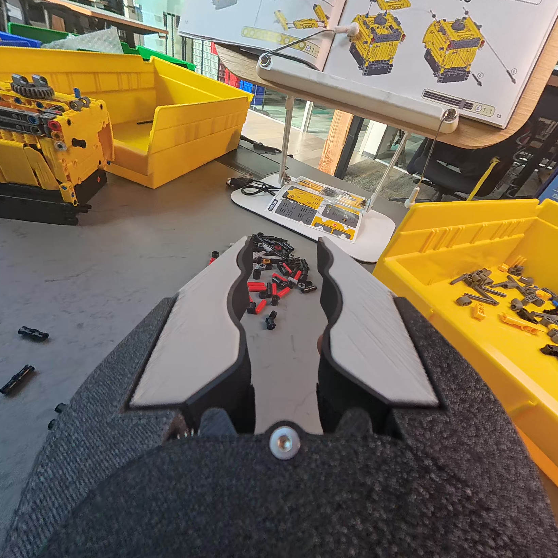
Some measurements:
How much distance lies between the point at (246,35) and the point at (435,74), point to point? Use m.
0.194

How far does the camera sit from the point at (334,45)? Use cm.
26.2

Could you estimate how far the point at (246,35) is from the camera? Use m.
0.271

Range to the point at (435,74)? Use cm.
25.0

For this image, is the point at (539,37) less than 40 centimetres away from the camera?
Yes

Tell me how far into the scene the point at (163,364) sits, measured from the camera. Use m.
0.073

